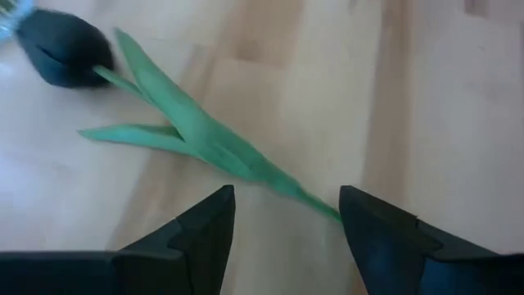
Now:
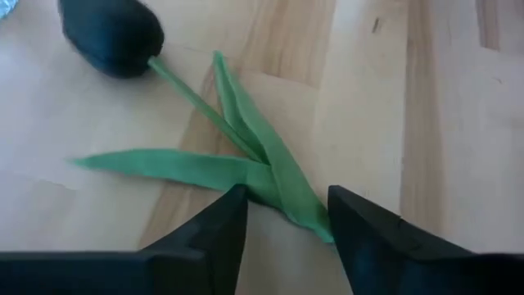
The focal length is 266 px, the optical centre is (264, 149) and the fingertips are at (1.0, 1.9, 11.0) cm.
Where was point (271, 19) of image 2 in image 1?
[245, 10]
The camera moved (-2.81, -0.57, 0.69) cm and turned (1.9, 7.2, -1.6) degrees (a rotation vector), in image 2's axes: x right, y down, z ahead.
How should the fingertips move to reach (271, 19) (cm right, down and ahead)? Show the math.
Same point in image 1: (245, 10)
Lens distortion: small
Corrected for the turn = (245, 10) rotated by (-1.9, -7.2, 1.6) degrees = (215, 18)
Disparity in x = 215 - 271 = -56 px
Pixels from centre = 215 - 264 = -49 px
Depth = (focal length * move right - pixels from centre * move ahead) / disparity = (266 * (-2.81) - (-49) * 0.69) / (-56) = (-747.46 - (-33.81)) / (-56) = -713.65 / (-56) = 12.7 cm
Right of the camera = (x - centre x) * depth / focal length = (271 - 264) * 12.7 / 266 = 0.3 cm
Down from the camera = (y - centre y) * depth / focal length = (19 - 149) * 12.7 / 266 = -6.2 cm
From the fingertips = (right, down, depth) - fingertips = (0.3, -6.2, 12.7) - (1.0, 1.9, 11.0) = (-0.7, -8.1, 1.7) cm
Between the fingers? no
